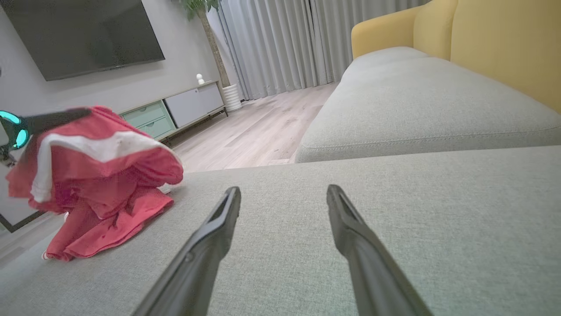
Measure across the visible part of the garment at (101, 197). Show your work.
Real size ≈ 18.4 cm
Endpoints: (43, 128), (134, 236)
Apparent size = √((134 − 43)² + (236 − 128)²) = 141 px
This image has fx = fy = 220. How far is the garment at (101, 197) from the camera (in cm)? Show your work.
Depth = focal length × real size / apparent size = 220 × 18.4 / 141 = 28.7 cm
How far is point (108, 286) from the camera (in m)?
0.225
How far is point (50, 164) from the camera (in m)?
0.260
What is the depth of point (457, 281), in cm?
14.1
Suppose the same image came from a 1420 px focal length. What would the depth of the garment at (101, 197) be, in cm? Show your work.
Depth = focal length × real size / apparent size = 1420 × 18.4 / 141 = 185.3 cm
